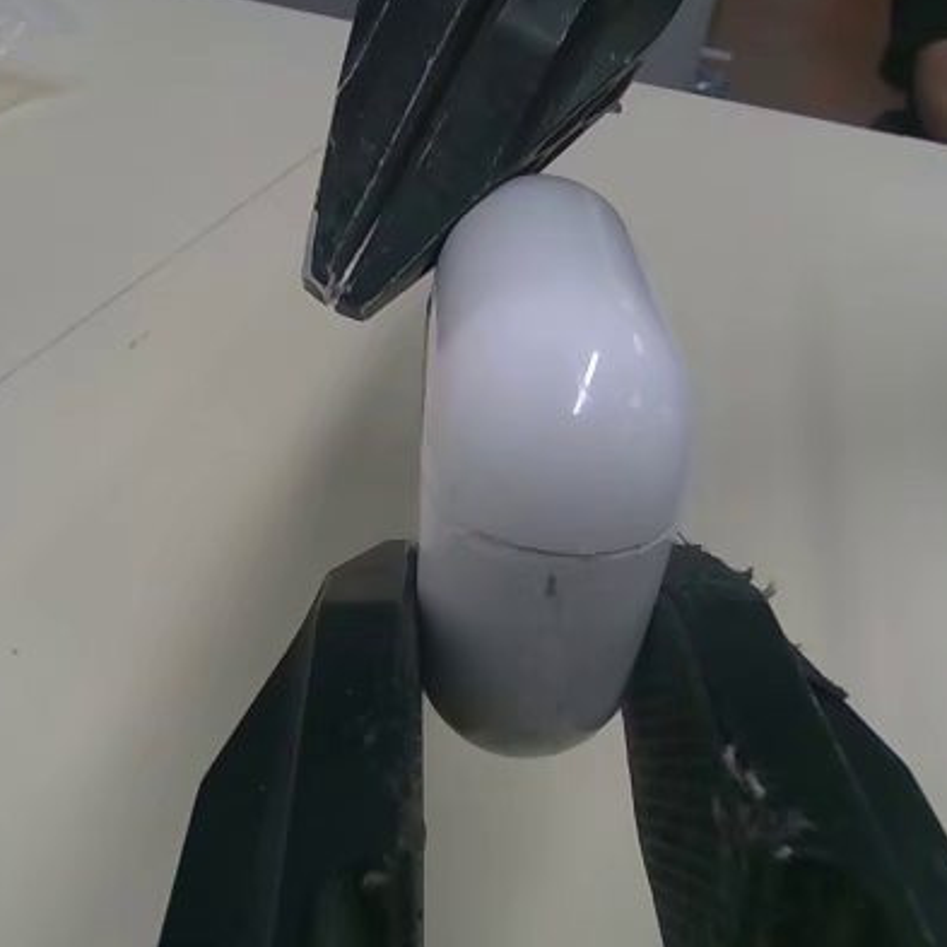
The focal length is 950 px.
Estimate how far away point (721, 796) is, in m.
0.062
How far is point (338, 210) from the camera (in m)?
0.089
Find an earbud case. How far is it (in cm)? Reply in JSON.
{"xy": [553, 473], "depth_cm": 6.6}
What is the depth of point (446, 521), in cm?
7.1
